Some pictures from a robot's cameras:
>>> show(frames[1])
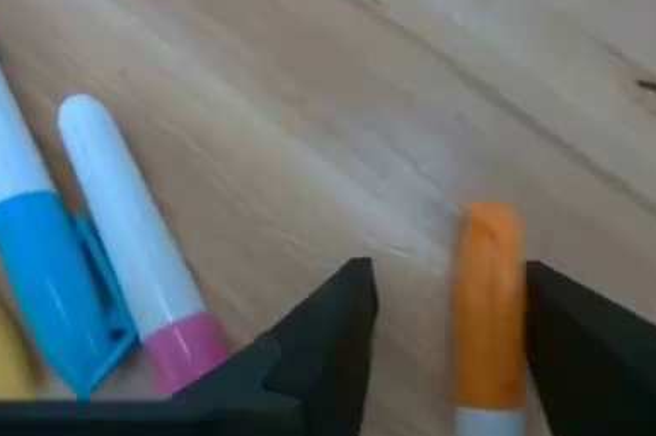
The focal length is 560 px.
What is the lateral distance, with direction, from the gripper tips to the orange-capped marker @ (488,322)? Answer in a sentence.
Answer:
The lateral shift required before the jaws line up with the orange-capped marker @ (488,322) is 0.6 cm to the right.
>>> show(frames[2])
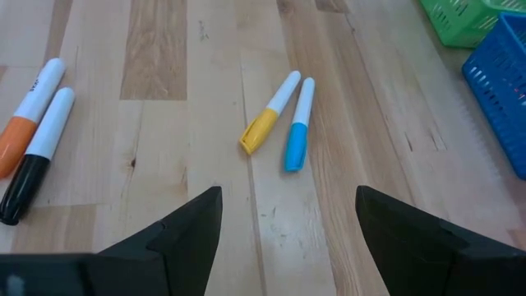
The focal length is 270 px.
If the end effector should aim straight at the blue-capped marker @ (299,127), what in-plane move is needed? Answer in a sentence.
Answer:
Lining up the fingers on the blue-capped marker @ (299,127) means moving them 1.5 cm to the right and 0.2 cm up.
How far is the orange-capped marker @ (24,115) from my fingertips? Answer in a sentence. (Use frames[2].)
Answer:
Distance from the claw tips to the orange-capped marker @ (24,115) is estimated at 16.8 cm.
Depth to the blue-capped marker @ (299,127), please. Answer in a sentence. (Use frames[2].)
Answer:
From where the picture was taken, the blue-capped marker @ (299,127) is about 19.6 cm away.
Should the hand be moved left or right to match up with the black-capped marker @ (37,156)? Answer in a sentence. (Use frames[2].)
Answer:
Relative to the end effector, the black-capped marker @ (37,156) falls on the left.
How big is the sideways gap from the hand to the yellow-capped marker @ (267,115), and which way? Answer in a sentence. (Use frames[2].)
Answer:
The left/right gap between the gripper fingers and the yellow-capped marker @ (267,115) measures 0.8 cm to the left.
